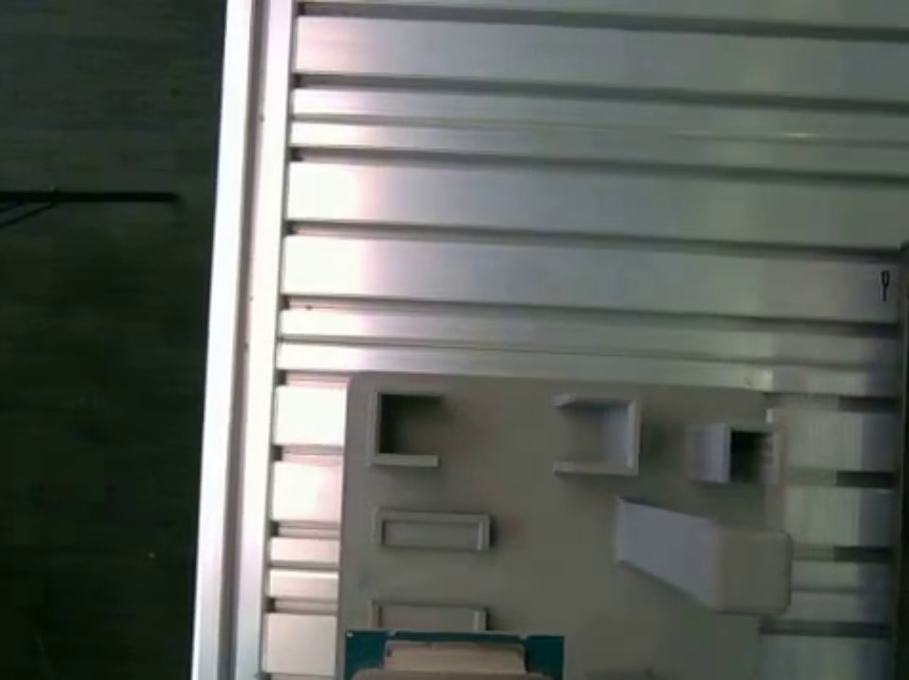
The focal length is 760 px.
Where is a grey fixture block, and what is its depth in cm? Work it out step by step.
Position in the image: (734, 566)
Opposite edges: (694, 598), (710, 518)
Size in the image = sqrt((710 - 694)^2 + (598 - 518)^2) = 82 px
Actual size ≈ 2.9 cm
Depth = focal length * actual size / size in the image = 760 * 2.9 / 82 = 26.9 cm
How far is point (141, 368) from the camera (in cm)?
125.4
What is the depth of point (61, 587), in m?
1.235
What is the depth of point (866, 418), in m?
0.397
